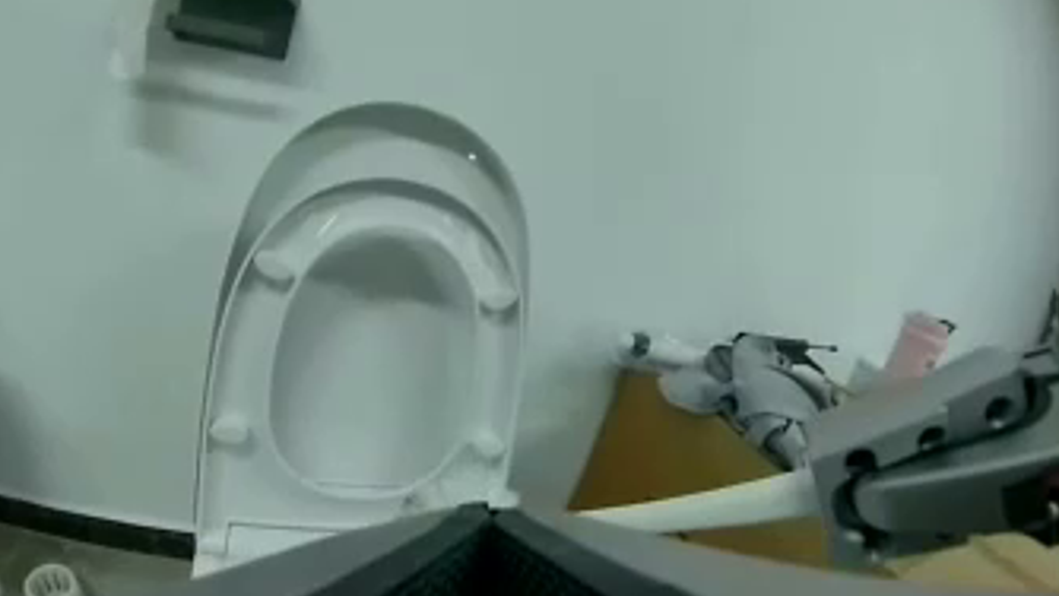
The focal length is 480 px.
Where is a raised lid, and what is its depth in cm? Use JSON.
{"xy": [372, 340], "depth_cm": 57.7}
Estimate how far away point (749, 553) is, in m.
0.551
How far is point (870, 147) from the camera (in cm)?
91.0
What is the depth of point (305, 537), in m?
0.531
